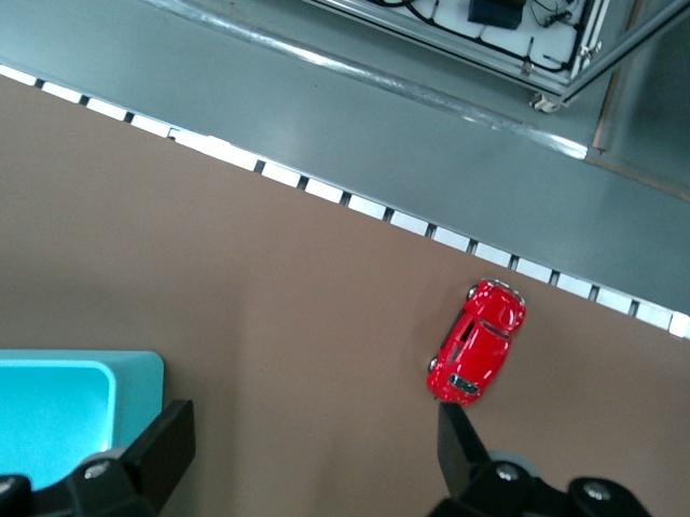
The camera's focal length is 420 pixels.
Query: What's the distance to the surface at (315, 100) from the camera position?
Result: Depth: 112.6 centimeters.
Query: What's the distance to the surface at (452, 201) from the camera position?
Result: Depth: 112.7 centimeters.
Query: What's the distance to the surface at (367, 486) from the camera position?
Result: Depth: 34.5 centimeters.
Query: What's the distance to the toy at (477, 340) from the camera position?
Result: Depth: 32.2 centimeters.
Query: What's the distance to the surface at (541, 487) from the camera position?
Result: Depth: 10.3 centimeters.
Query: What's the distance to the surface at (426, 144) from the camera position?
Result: Depth: 113.5 centimeters.
